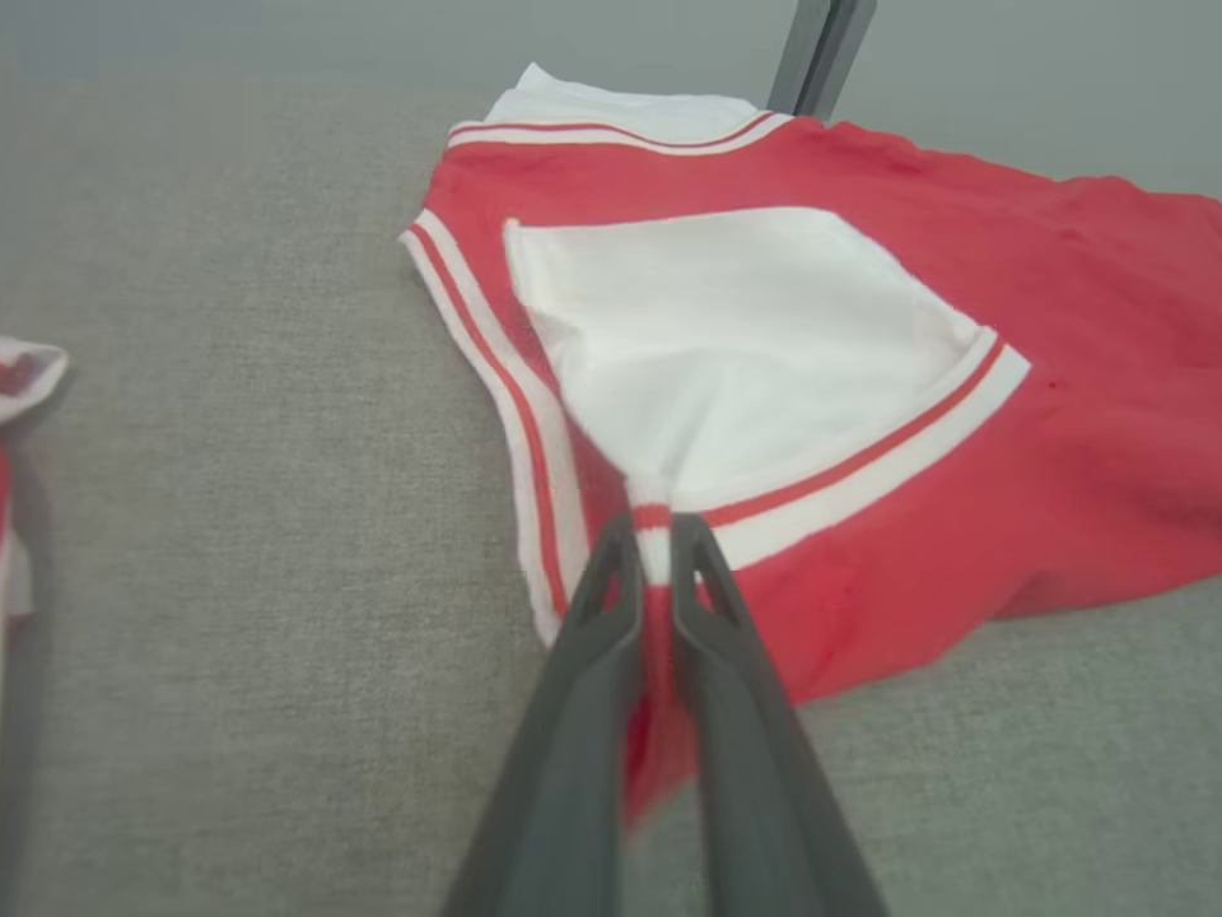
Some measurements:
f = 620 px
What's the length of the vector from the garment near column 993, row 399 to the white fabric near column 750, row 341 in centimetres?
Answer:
About 7.2 centimeters.
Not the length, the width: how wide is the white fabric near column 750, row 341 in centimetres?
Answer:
About 12.6 centimeters.
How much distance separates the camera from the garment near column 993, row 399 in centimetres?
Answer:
About 17.6 centimeters.
